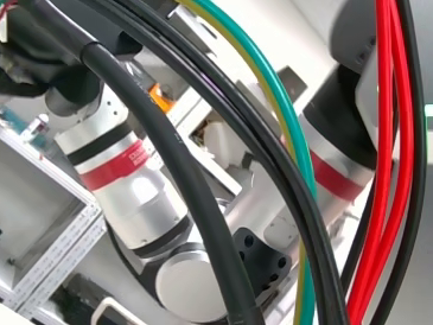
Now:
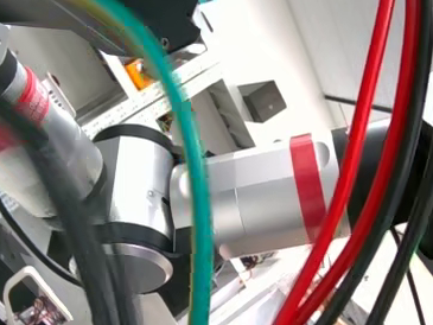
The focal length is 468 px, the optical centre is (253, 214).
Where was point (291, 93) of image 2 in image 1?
[310, 72]
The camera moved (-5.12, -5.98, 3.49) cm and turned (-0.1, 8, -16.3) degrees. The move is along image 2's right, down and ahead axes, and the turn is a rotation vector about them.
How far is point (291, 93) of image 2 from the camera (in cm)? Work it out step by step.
Same point in image 1: (310, 72)
Lens distortion: small
With the camera's turn undone = (310, 72) rotated by (0.1, -8, 16.3) degrees = (282, 85)
Disparity in x = 282 - 291 = -9 px, too small to triangulate
Depth by eye ≈ 306.9 cm
